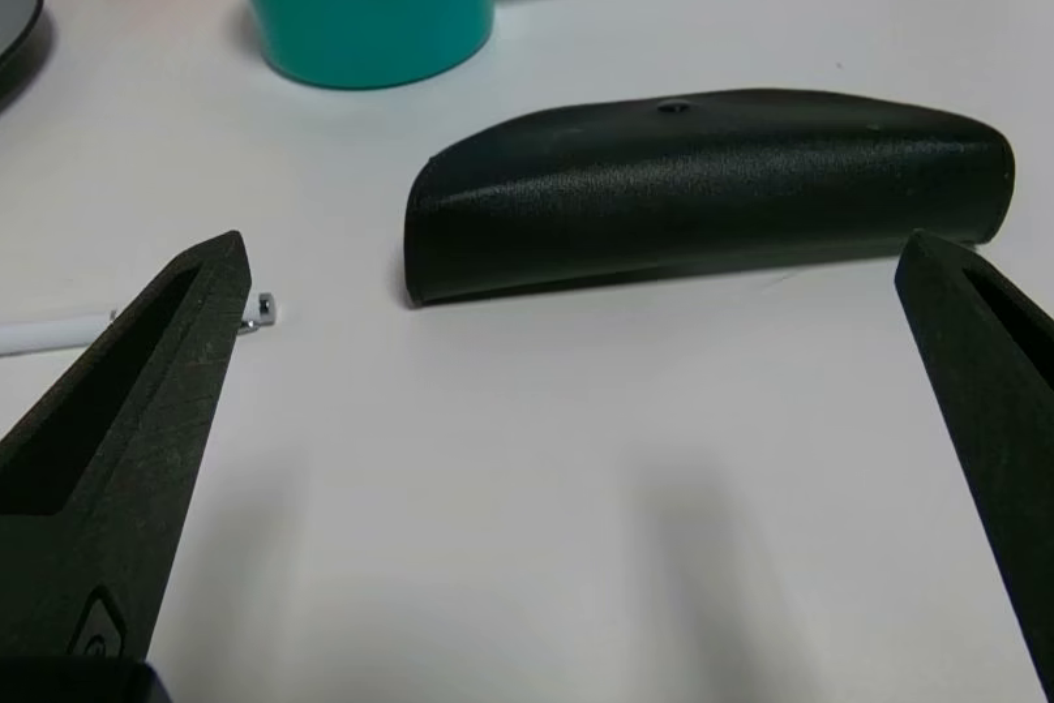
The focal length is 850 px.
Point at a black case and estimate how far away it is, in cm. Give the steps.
Pixel: (598, 189)
Edges: (408, 214), (1010, 150)
Apparent span = sqrt((1010 - 408)**2 + (214 - 150)**2) = 605 px
True span ~ 17.4 cm
Distance = focal length * true span / apparent span = 850 * 17.4 / 605 = 24.4 cm
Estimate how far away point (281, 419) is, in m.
0.226
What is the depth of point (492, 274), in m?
0.245
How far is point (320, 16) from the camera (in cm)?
32.7
